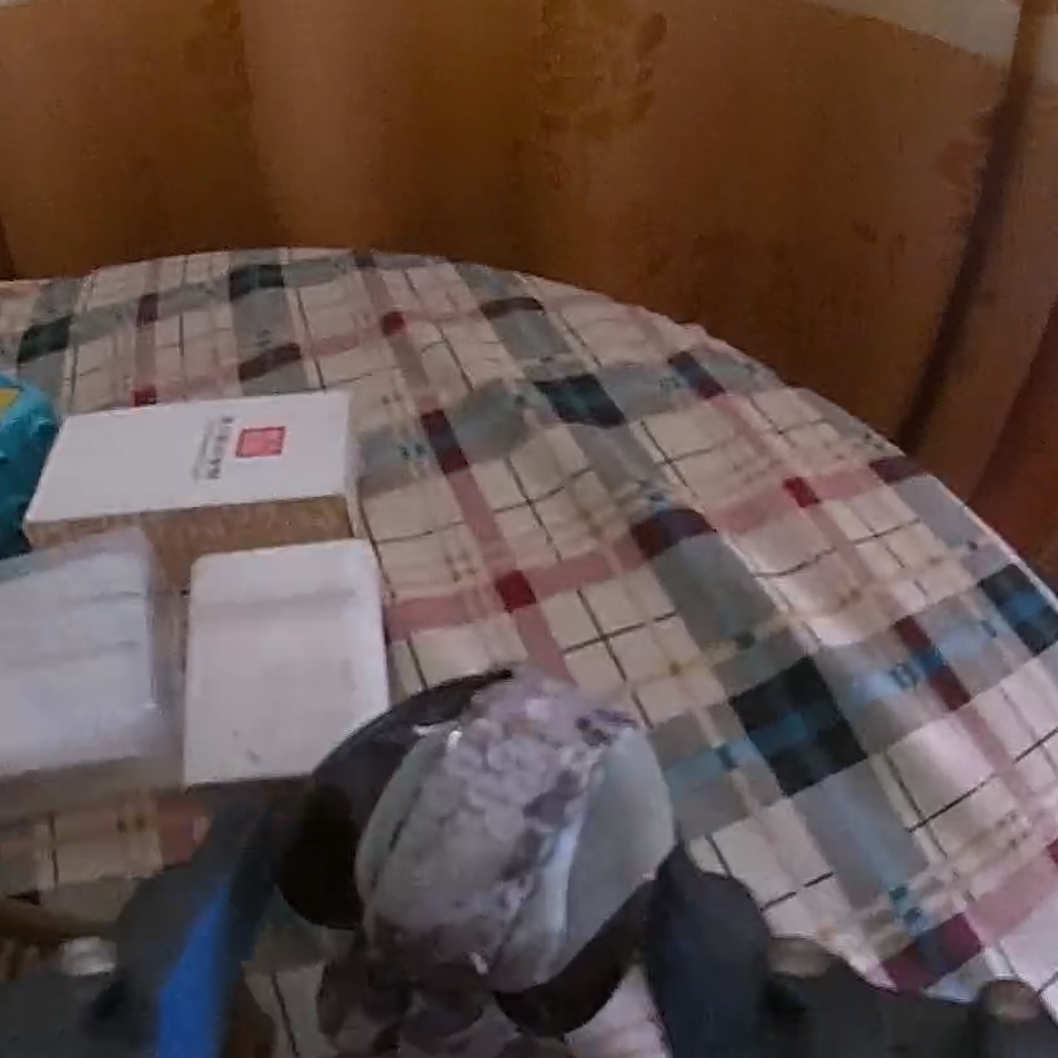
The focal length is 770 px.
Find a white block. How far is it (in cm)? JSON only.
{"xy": [281, 663], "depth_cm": 13.7}
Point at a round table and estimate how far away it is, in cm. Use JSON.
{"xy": [715, 558], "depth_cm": 16.5}
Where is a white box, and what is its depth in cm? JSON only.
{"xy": [199, 462], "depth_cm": 16.7}
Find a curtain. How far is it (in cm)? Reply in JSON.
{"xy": [463, 127], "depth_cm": 33.2}
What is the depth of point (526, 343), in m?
0.223
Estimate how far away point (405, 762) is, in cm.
9.5
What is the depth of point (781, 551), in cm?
16.8
